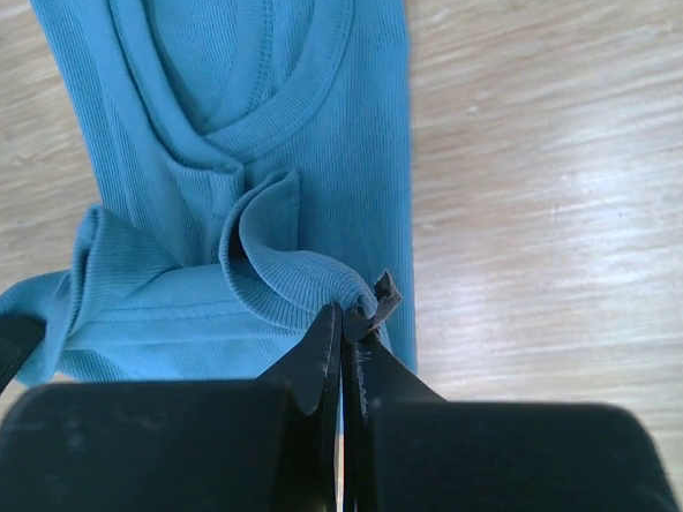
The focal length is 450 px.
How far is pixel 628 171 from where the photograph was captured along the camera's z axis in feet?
0.630

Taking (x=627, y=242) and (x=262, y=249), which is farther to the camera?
(x=627, y=242)

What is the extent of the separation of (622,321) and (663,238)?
4.3 centimetres

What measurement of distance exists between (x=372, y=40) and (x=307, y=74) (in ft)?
0.106

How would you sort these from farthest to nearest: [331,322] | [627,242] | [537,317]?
[537,317] → [627,242] → [331,322]

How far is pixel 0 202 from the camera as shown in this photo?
28.7 cm

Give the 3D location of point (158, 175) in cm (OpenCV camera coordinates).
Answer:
(-9.5, -4.2, 23.8)

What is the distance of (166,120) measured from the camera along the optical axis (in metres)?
0.229

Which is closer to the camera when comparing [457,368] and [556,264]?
[556,264]

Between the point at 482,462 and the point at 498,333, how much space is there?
0.699 feet

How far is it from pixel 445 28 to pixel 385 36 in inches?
1.02

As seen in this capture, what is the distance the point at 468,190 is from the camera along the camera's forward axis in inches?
8.35

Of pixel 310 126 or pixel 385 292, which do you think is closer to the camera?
pixel 385 292

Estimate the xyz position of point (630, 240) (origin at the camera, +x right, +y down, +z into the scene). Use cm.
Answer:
(13.1, -0.7, 20.0)

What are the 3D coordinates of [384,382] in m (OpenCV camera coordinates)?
(0.008, 0.023, 0.083)

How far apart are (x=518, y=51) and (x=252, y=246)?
138mm

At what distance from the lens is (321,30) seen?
0.662 ft

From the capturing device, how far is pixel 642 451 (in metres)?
0.031

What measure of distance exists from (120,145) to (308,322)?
0.540 ft

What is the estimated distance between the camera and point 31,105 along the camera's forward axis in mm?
260

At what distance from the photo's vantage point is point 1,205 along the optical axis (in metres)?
0.288

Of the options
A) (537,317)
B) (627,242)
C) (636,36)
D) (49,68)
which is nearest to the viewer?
(636,36)

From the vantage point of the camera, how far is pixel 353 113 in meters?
0.210
